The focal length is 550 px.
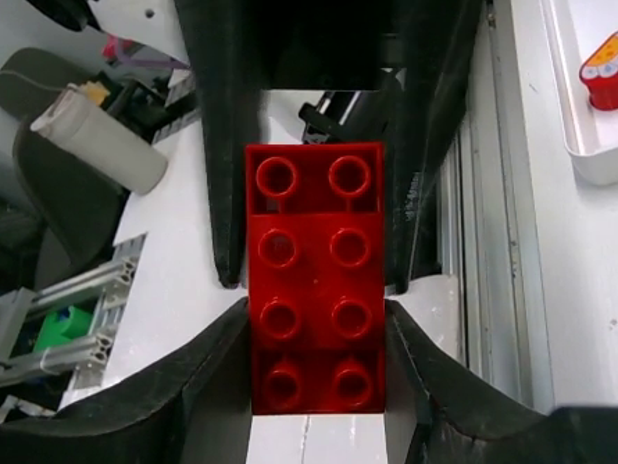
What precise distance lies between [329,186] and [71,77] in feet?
10.02

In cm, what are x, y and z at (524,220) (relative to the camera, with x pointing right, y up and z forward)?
(18.0, 1.0, 44.6)

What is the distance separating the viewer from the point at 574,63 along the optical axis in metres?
0.48

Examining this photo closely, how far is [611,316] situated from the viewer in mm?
359

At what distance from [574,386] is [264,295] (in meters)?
0.31

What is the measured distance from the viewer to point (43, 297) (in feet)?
3.04

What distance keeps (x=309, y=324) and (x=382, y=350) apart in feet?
0.06

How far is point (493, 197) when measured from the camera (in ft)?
1.57

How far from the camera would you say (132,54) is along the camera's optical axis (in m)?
1.41

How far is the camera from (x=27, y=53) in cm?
270.1

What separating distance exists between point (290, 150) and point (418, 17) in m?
0.04

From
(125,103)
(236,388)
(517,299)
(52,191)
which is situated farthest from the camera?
(125,103)

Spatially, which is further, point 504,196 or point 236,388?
point 504,196

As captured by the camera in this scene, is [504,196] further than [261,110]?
Yes

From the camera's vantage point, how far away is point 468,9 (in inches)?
4.59

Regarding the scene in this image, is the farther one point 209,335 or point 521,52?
point 521,52

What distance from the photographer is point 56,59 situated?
2.79 metres

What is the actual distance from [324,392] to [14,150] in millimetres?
1838

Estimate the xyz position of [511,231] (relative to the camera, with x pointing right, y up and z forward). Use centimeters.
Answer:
(17.1, 0.1, 44.9)

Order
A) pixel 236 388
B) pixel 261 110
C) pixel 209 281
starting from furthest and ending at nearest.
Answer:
pixel 209 281 > pixel 261 110 > pixel 236 388

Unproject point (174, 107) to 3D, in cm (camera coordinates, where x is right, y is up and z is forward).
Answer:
(-25.2, 23.4, 104.5)

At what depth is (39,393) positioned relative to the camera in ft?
2.88

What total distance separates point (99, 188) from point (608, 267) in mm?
1840
